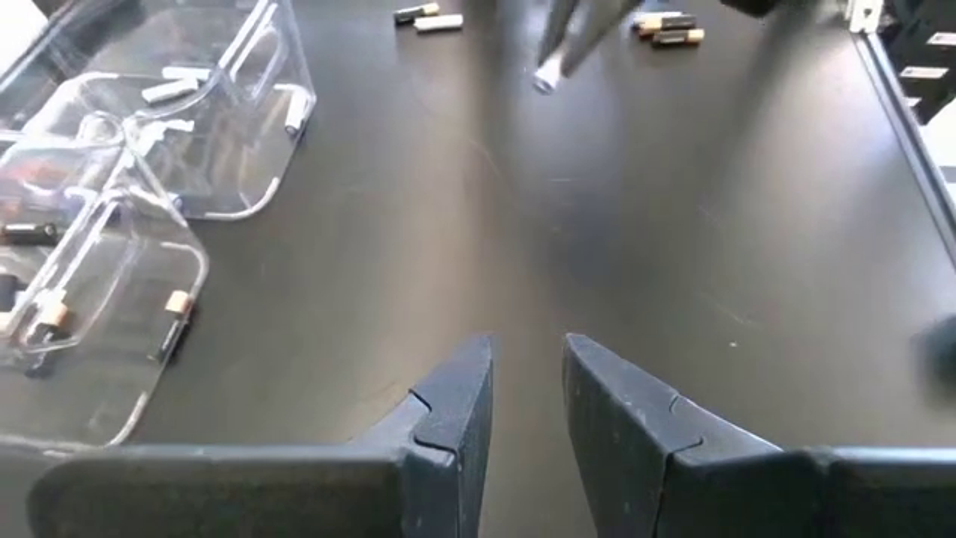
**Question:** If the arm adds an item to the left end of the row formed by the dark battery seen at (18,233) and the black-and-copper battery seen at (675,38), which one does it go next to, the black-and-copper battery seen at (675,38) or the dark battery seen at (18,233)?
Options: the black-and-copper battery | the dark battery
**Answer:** the dark battery

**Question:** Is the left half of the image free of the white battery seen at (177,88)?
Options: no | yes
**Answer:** no

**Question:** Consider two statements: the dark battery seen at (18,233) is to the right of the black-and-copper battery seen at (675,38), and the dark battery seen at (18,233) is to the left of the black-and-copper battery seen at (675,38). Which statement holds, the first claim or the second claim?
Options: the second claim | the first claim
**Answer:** the second claim

